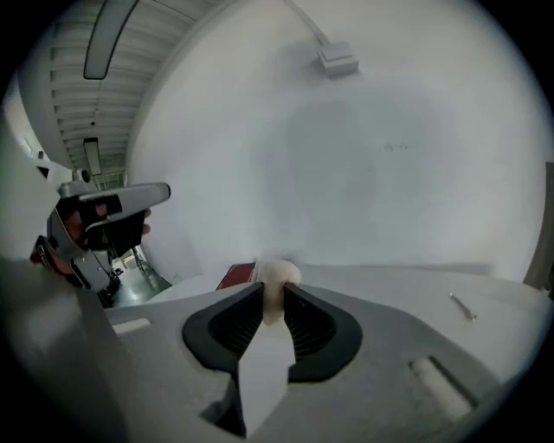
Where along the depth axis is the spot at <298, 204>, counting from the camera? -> about 36.3 cm
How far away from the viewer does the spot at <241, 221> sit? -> about 47.5 cm
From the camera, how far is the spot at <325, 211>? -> about 33.4 cm
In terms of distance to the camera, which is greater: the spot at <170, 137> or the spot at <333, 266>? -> the spot at <170, 137>
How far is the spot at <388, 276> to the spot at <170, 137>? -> about 112.8 cm
